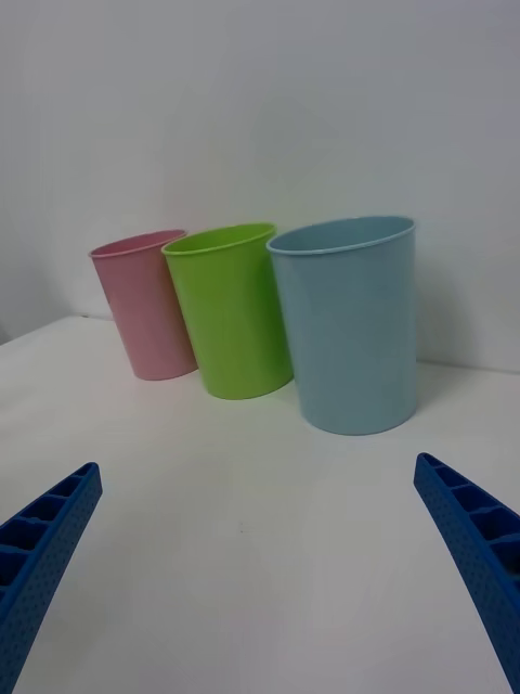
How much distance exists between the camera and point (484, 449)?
0.437m

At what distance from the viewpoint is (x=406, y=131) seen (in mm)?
513

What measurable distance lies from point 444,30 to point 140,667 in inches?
25.67

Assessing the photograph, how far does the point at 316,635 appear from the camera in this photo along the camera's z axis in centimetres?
30.1

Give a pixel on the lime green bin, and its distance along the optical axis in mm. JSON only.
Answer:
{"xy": [229, 310], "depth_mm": 558}

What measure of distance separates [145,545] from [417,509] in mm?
257

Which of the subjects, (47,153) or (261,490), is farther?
(47,153)

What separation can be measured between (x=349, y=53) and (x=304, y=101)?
78 millimetres

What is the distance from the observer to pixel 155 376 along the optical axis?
72.5 centimetres

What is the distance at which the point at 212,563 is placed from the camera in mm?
374

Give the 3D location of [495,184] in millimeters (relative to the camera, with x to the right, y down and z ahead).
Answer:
(275, -189, 483)

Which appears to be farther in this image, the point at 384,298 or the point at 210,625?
the point at 384,298

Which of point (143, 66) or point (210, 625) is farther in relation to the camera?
point (143, 66)

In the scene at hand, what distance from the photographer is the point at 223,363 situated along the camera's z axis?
59.7 cm

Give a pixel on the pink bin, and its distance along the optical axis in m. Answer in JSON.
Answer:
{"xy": [143, 313], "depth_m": 0.673}

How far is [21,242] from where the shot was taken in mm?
1216

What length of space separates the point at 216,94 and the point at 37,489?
606 millimetres

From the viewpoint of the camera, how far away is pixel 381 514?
0.388 m

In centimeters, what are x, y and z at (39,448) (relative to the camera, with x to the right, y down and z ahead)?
(-30.6, 13.9, 59.8)
